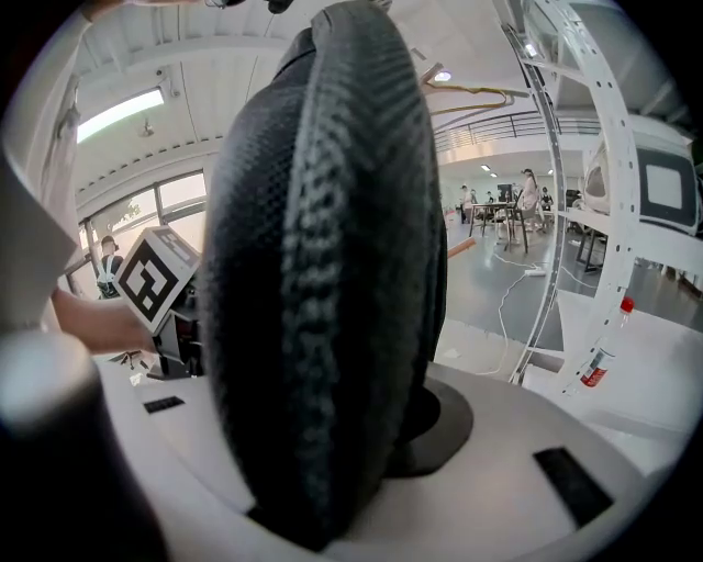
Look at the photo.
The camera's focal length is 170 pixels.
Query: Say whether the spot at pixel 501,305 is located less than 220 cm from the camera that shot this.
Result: Yes.
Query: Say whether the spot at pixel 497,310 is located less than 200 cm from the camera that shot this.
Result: Yes.
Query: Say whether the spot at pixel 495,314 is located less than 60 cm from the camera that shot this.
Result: No.
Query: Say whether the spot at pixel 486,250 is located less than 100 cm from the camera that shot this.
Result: No.
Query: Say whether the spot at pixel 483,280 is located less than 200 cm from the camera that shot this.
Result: Yes.
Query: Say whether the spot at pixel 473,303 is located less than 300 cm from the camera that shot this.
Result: Yes.
